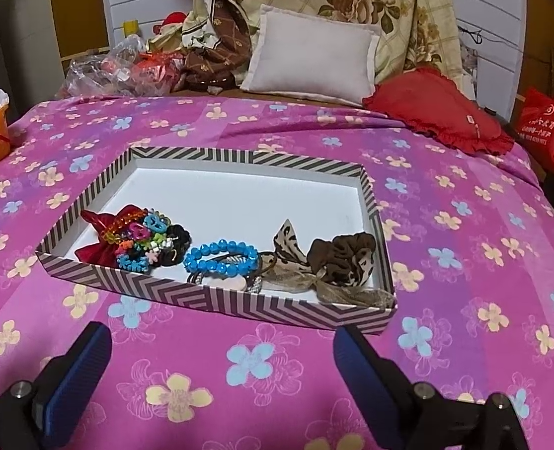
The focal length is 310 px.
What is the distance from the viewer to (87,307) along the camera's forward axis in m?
0.226

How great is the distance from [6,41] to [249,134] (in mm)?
1794

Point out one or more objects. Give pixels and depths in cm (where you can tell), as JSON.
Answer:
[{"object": "blue bead bracelet", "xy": [221, 259]}, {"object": "leopard ribbon bow", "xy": [286, 245], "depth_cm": 28.7}, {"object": "brown scrunchie", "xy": [342, 257], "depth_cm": 24.2}, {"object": "shallow striped box", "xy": [214, 295], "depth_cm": 21.9}]

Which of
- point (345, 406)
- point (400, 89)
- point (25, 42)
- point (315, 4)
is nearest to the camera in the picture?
point (345, 406)

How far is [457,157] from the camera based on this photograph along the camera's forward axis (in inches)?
21.16

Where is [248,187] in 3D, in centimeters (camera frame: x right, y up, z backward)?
(-3.6, 4.7, -38.1)

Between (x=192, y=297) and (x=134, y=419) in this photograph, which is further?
(x=192, y=297)

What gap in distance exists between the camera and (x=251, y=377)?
0.199 meters

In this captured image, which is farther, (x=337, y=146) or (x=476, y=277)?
(x=337, y=146)

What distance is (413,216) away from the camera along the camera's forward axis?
368 millimetres

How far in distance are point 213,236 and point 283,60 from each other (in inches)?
29.80

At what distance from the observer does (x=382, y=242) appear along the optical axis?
0.889ft

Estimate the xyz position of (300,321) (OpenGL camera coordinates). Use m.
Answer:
(0.020, -0.074, -0.229)

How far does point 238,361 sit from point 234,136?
391mm

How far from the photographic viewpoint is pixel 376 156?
0.496 m

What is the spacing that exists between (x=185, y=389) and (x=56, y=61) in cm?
168.9

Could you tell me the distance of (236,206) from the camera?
1.148 ft

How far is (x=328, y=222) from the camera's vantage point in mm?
339
